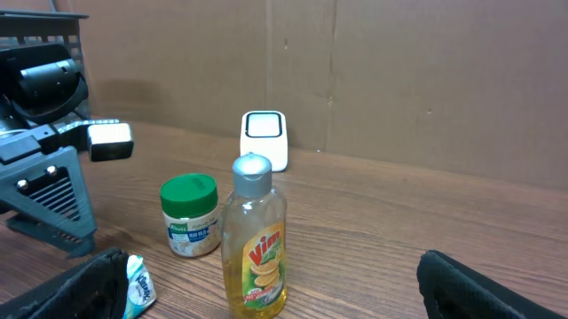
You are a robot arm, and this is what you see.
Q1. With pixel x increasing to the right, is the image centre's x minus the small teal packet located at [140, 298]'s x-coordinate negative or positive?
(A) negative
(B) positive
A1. B

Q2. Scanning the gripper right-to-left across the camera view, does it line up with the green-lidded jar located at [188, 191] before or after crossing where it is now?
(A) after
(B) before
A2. A

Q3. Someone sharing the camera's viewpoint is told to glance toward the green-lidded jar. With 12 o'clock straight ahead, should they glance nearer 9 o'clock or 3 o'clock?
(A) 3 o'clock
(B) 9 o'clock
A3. B

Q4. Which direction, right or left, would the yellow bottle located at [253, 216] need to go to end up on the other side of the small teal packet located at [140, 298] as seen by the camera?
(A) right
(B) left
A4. B

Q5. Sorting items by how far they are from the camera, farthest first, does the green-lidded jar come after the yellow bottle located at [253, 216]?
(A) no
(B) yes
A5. A

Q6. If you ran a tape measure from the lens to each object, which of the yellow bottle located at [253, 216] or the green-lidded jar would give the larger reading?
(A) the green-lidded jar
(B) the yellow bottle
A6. A

